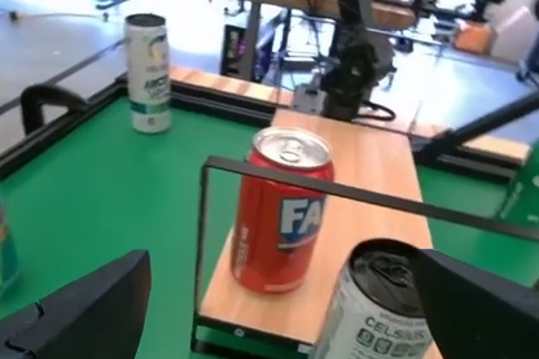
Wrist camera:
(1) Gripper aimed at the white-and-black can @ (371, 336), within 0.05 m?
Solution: No
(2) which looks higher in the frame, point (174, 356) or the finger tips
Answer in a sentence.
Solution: The finger tips are higher in the frame.
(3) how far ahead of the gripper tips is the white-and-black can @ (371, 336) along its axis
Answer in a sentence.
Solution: In the pointing direction, the distance still to close between the jaws and the white-and-black can @ (371, 336) is 7.2 cm.
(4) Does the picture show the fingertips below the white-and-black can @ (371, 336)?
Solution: No.
